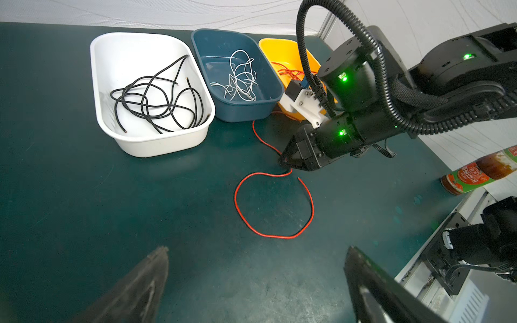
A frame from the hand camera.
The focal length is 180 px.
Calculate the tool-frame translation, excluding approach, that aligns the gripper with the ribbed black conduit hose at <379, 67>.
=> right: 11.4 cm; up: 8.1 cm
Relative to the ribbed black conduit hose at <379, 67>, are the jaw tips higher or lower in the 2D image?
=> lower
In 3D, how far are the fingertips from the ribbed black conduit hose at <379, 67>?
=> 18.1 cm
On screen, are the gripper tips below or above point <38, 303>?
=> above
